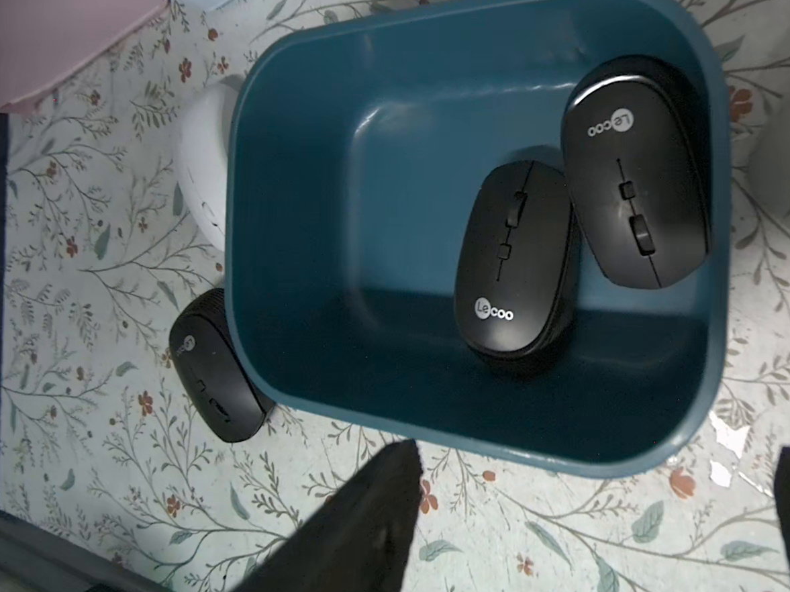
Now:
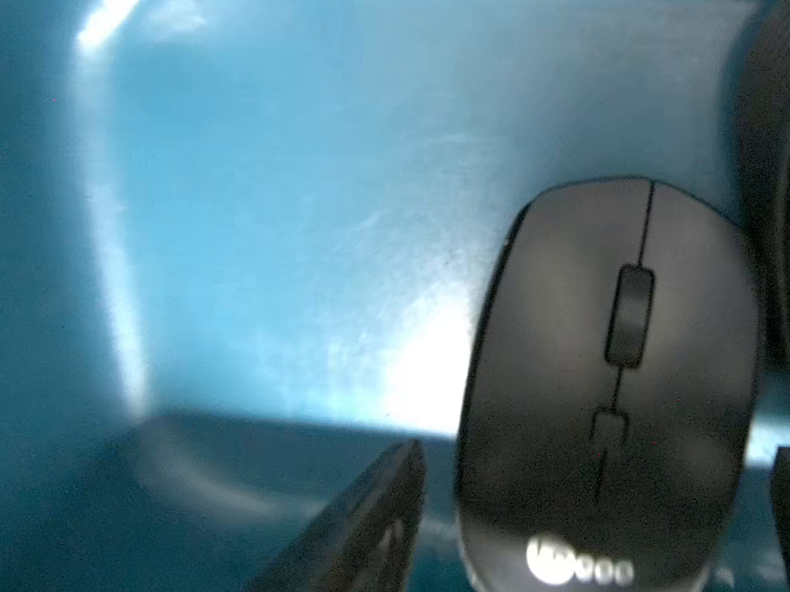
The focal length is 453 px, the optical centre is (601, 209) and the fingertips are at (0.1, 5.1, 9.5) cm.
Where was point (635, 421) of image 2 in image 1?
[514, 248]
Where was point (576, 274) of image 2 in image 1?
[499, 196]
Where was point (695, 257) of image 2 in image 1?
[544, 188]
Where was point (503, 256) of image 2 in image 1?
[479, 194]
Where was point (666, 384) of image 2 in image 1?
[526, 235]
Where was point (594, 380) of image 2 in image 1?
[500, 233]
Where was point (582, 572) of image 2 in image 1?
[493, 313]
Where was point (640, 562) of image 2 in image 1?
[516, 310]
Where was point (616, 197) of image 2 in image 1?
[518, 167]
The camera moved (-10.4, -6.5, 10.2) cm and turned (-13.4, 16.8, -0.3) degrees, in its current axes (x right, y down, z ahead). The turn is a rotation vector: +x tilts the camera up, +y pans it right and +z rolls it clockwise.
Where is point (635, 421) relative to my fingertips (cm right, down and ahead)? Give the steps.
In image 1: (514, 248)
Lens distortion: small
Corrected for the turn = (514, 248) rotated by (13.4, -16.8, 0.3) degrees = (362, 138)
Shift in y = 138 - 421 = -283 px
Pixels from centre = 138 - 209 = -71 px
Depth = (focal length * move down - pixels from centre * move ahead) / shift = (453 * (-6.5) - (-71) * 10.2) / (-283) = (-2944.5 - (-724.2)) / (-283) = -2220.3 / (-283) = 7.8 cm
Right of the camera ~ 0.6 cm
Down from the camera ~ 3.4 cm
Offset = (right, down, depth) - fingertips = (0.6, 3.4, 7.8) - (0.1, 5.1, 9.5) = (0.5, -1.7, -1.7) cm
Would the fingertips close on that exact spot? no
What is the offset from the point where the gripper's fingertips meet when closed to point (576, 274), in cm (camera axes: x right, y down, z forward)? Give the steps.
In image 1: (499, 196)
Lens distortion: small
Corrected for the turn = (499, 196) rotated by (13.4, -16.8, 0.3) degrees = (337, 77)
Shift in x = 337 - 576 = -239 px
Pixels from centre = 337 - 601 = -264 px
Depth = (focal length * move right - pixels from centre * move ahead) / shift = (453 * (-10.4) - (-264) * 10.2) / (-239) = (-4711.2 - (-2692.8)) / (-239) = -2018.4 / (-239) = 8.4 cm
Right of the camera = (x - centre x) * depth / focal length = (576 - 601) * 8.4 / 453 = -0.5 cm
Down from the camera = (y - centre y) * depth / focal length = (274 - 209) * 8.4 / 453 = 1.2 cm
Offset = (right, down, depth) - fingertips = (-0.5, 1.2, 8.4) - (0.1, 5.1, 9.5) = (-0.6, -3.9, -1.1) cm
Would the fingertips close on that exact spot? no
